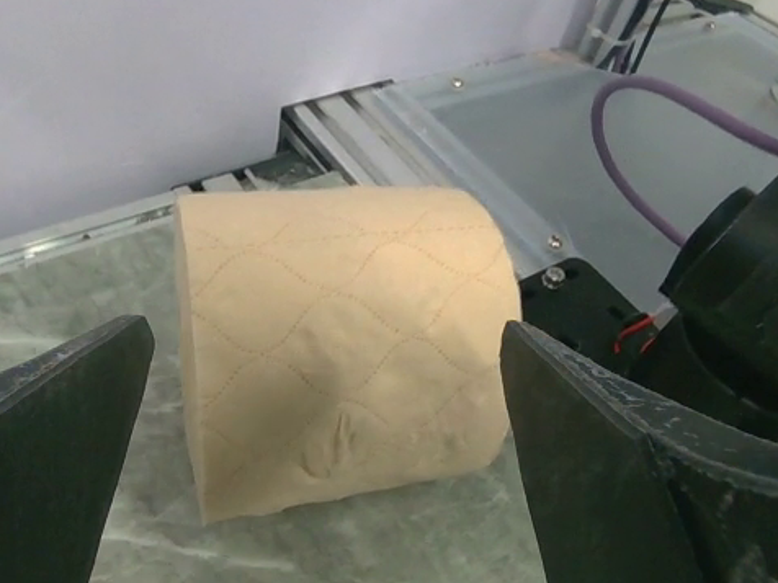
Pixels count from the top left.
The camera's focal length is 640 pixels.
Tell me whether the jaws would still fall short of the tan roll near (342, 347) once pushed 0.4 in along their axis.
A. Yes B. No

A

